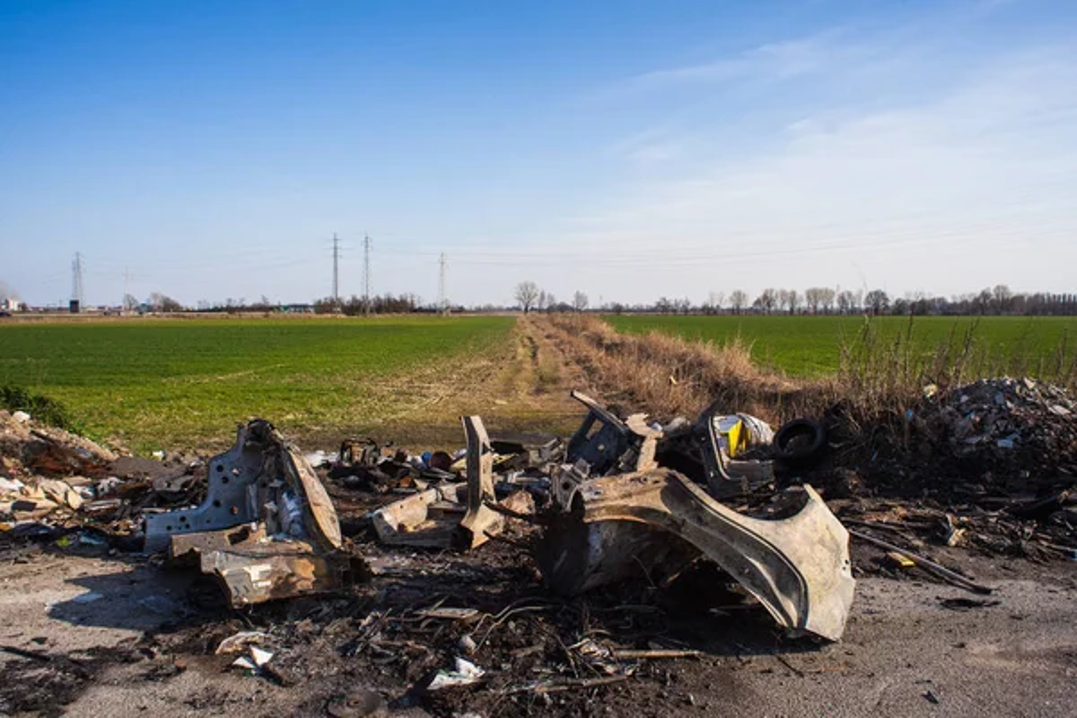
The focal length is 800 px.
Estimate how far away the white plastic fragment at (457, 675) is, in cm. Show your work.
Opposite edges: (429, 682), (485, 673)
Real size ≈ 31.7 cm
Size in the image = √((485 - 429)² + (682 - 673)²) = 57 px
Distance from the camera = focal length · real size / size in the image = 800 · 31.7 / 57 = 444.9 cm
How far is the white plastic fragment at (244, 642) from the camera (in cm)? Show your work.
Opposite edges: (214, 649), (270, 635)
Real size ≈ 36.5 cm
Size in the image = √((270 - 214)² + (649 - 635)²) = 58 px
Distance from the camera = focal length · real size / size in the image = 800 · 36.5 / 58 = 503.4 cm
